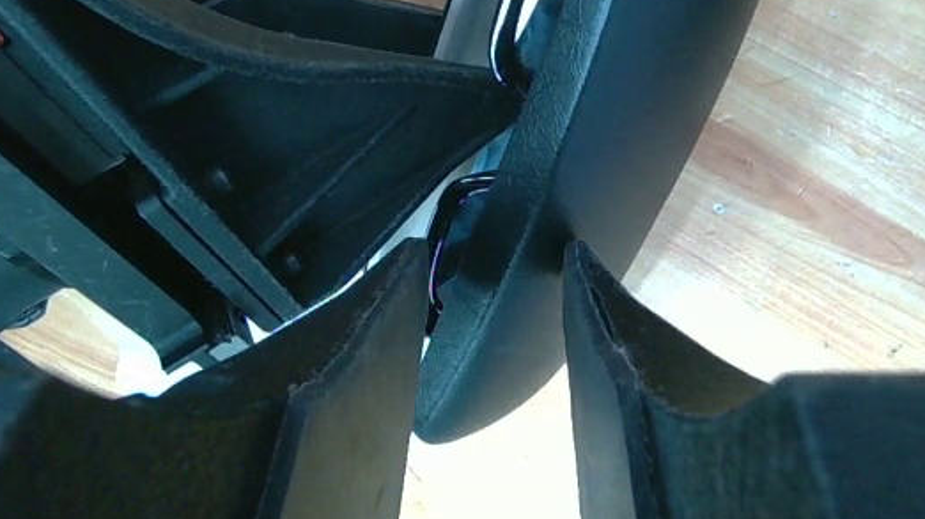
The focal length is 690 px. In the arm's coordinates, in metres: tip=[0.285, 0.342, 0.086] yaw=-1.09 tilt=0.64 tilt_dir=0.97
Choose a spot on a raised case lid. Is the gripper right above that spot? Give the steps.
Raised case lid: at (626, 84)
Where the gripper would land: (493, 257)
Error right in the picture ≈ 0.026 m
Error up in the picture ≈ 0.038 m
Picture right, in the arm's axes = (cos(yaw), sin(yaw)) = (cos(-1.09), sin(-1.09)) = (0.462, -0.887)
Picture up, in the arm's axes = (-sin(yaw), cos(yaw)) = (0.887, 0.462)
Move = error right * picture right + error up * picture up = 0.026 * (0.462, -0.887) + 0.038 * (0.887, 0.462) = (0.046, -0.006) m
Goal = tip + move = (0.285, 0.342) + (0.046, -0.006) = (0.331, 0.336) m
Distance to move = sqrt(0.046^2 + (-0.006)^2) = 0.046 m
Lined up (within 0.02 m)? 0.046 >= 0.02, so no
